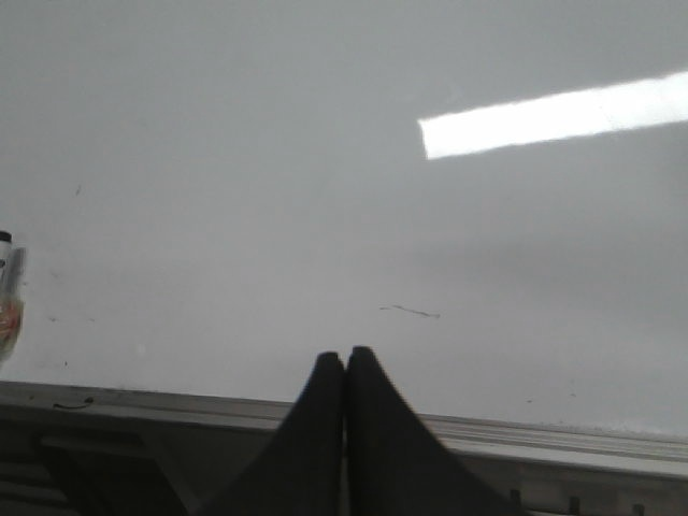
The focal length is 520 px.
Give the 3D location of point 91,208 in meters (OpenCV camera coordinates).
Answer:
(-0.199, -0.030, 0.412)

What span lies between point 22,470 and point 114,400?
0.993 ft

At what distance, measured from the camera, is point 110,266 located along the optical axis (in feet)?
1.292

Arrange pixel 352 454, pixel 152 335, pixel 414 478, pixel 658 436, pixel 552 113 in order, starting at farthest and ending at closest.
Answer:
pixel 152 335 → pixel 552 113 → pixel 658 436 → pixel 352 454 → pixel 414 478

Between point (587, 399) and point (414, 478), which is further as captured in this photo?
point (587, 399)

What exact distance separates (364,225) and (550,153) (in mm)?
118

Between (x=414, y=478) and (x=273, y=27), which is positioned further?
(x=273, y=27)

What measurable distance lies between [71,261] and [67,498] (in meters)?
0.319

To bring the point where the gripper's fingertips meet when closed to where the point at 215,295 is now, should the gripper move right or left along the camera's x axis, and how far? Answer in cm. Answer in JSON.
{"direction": "left", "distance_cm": 9.2}

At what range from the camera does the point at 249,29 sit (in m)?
0.395

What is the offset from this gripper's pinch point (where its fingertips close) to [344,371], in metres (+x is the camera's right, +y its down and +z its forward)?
(-0.001, -0.008, -0.015)

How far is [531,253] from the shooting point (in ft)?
0.987

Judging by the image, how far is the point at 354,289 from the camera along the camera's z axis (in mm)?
330

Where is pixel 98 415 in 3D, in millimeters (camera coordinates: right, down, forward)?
(-171, 115, 364)

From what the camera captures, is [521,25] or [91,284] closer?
[521,25]

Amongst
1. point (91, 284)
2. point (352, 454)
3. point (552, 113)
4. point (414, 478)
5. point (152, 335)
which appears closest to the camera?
point (414, 478)

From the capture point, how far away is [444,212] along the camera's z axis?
1.055 ft

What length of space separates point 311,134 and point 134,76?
16.9 centimetres

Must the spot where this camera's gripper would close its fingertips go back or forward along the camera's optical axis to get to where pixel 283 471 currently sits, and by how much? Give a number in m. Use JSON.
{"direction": "back", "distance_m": 0.047}

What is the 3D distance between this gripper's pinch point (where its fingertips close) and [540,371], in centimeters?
20.2

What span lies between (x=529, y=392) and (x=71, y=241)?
1.136 ft

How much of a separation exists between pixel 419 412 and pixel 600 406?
9.4cm

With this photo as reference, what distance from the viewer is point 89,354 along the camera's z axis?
0.382 metres

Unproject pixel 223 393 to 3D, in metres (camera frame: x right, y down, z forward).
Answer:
(-0.081, 0.095, 0.343)

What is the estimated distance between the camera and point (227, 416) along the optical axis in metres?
0.335

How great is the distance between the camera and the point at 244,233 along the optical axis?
0.363 metres

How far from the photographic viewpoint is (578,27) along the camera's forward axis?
315 millimetres
